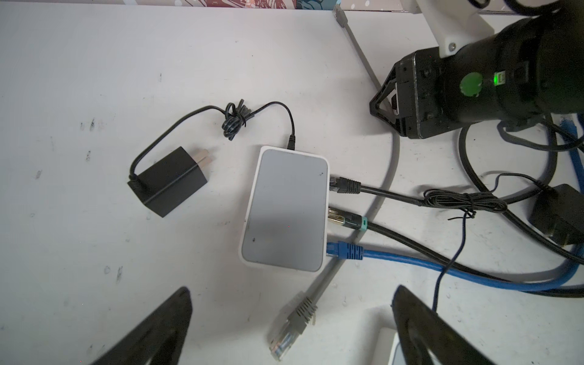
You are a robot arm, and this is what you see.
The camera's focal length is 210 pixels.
Gripper should back off from the grey plug at pixel (292, 325). Down or up in the image? up
Would the fingertips undershoot the level of the grey plug at pixel (292, 325) were the gripper moved 41 millimetres forward along its axis? no
Given the location of the grey plug at pixel (292, 325), what camera-frame translation (left/right, up/down, forward/back) would bring the switch at pixel (284, 208) to it? (in millimeters) A rough figure will do. right by 6 millimetres, down by 80 millimetres, back by 23 millimetres
